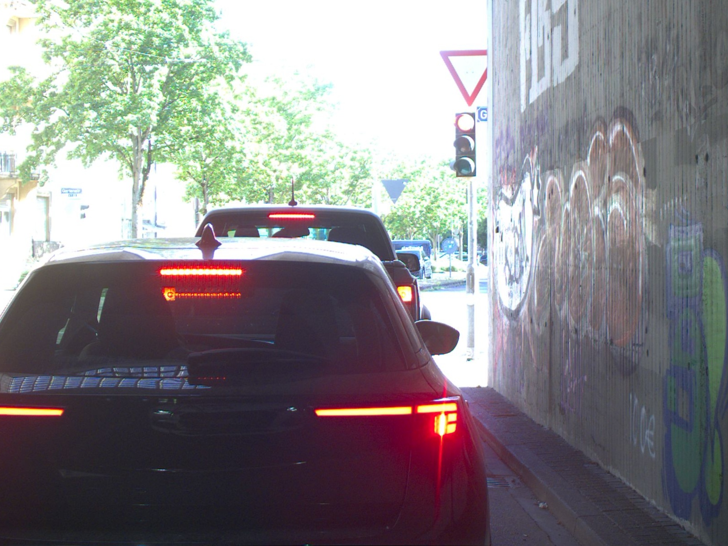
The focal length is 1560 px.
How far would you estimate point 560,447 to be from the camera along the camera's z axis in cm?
1124

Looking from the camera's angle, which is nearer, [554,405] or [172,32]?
[554,405]

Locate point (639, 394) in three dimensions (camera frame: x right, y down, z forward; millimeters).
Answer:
(1616, 705, 9154)

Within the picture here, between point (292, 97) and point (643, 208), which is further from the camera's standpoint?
point (292, 97)

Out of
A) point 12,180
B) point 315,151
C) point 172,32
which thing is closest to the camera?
point 172,32

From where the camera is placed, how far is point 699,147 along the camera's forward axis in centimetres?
765

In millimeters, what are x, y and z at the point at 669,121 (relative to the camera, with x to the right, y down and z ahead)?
(1622, -798, 8308)

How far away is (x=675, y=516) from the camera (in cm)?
811

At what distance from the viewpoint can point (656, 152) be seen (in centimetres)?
862

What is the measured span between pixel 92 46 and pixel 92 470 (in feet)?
179

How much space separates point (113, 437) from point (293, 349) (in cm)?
67

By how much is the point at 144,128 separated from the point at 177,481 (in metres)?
54.9

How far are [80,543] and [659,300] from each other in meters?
5.03

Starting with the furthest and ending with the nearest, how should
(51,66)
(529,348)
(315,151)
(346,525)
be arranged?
1. (315,151)
2. (51,66)
3. (529,348)
4. (346,525)

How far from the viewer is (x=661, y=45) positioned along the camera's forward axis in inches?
336

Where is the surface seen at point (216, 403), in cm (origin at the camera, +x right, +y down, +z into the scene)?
(-41, 36, 434)

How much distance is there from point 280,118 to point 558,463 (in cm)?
5632

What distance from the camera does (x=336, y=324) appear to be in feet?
15.6

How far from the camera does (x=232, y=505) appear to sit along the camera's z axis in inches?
167

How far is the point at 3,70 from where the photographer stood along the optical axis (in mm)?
61205

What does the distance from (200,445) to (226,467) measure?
0.09 meters

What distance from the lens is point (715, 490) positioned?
7339mm

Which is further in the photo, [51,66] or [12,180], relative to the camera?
[51,66]
